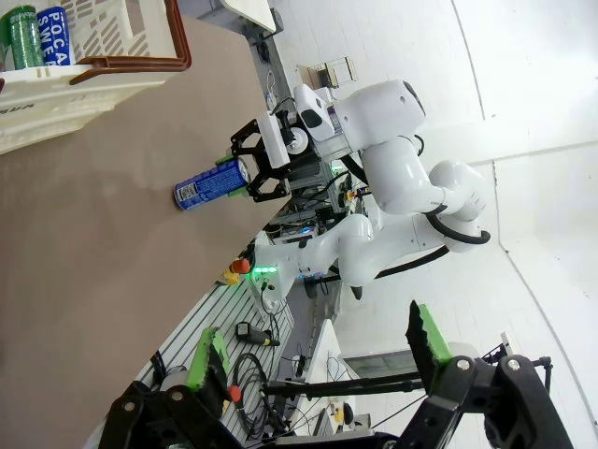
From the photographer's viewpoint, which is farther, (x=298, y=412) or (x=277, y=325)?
(x=277, y=325)

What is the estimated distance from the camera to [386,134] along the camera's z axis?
19.60 inches

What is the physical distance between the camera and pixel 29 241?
0.298 m

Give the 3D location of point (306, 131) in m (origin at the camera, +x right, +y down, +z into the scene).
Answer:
(0.008, -0.144, 0.483)

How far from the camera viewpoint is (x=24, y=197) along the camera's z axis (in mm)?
296

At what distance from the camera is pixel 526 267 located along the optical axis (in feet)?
11.328

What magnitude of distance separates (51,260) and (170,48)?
28.0 cm

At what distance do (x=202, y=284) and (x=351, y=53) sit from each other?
377.3cm

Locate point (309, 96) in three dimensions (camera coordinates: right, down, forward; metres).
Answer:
(0.012, -0.195, 0.473)

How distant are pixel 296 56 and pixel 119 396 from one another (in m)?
4.215

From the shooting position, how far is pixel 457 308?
3451mm

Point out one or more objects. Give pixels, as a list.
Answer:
- green can [21, 36]

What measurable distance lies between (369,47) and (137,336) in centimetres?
394.0

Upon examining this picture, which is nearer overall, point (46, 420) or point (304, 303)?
point (46, 420)

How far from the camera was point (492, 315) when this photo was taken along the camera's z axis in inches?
121.90

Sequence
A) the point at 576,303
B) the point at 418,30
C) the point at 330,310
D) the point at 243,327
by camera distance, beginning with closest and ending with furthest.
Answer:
the point at 243,327
the point at 576,303
the point at 418,30
the point at 330,310

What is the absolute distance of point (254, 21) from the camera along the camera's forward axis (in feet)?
3.861

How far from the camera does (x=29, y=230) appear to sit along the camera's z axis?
0.300m
